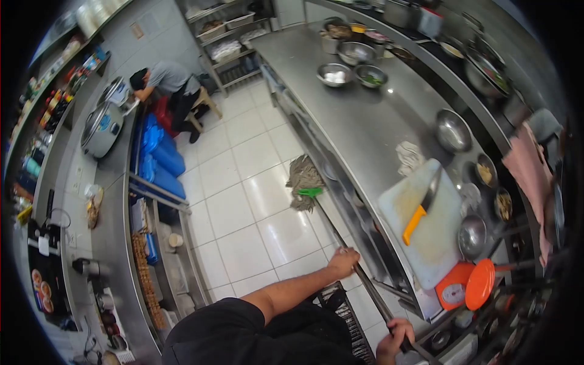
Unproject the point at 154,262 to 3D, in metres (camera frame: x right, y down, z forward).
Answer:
(-0.905, 0.517, 0.913)

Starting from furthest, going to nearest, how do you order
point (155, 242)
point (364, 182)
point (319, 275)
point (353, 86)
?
point (155, 242) → point (353, 86) → point (364, 182) → point (319, 275)

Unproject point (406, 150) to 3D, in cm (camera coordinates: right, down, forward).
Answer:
(43.8, -13.1, 60.6)

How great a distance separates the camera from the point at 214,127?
1.920 meters

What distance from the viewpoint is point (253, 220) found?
1.499 metres

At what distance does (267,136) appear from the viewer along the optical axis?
177.3 cm

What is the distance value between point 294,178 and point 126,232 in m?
1.310

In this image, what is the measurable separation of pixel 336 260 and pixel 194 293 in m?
1.222

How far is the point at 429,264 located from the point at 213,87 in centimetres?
271.8

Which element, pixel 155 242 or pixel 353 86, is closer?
pixel 353 86

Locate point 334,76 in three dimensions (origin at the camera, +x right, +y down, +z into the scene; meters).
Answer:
(0.206, -0.517, 0.773)

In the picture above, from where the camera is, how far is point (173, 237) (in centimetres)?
127.0

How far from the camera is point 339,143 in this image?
0.688m

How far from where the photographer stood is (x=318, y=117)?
74.9cm

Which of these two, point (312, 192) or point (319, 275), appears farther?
point (312, 192)

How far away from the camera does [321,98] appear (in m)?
0.800

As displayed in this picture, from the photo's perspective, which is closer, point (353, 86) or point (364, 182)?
point (364, 182)

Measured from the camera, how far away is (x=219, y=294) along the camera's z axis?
1.297 m

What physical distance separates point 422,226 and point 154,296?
1299 millimetres

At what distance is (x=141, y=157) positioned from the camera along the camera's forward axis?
120.1 cm

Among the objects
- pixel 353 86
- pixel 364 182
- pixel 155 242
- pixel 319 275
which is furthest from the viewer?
pixel 155 242

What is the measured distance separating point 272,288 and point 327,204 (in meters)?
1.084

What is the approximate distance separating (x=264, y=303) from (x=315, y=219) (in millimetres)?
1123
